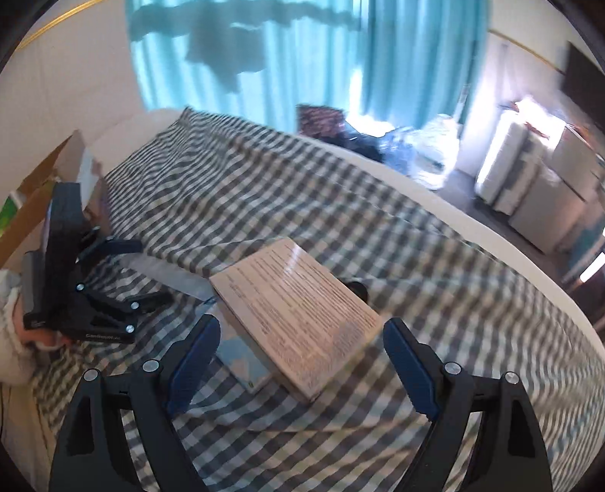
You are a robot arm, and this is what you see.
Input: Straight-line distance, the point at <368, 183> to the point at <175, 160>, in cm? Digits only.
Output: 31.7
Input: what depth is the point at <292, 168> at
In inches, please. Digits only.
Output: 11.0
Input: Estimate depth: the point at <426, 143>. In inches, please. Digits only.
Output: 43.8
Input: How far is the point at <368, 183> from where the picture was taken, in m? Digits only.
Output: 0.268
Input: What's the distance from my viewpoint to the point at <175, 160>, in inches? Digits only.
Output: 13.7
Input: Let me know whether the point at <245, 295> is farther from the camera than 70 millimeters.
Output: Yes.
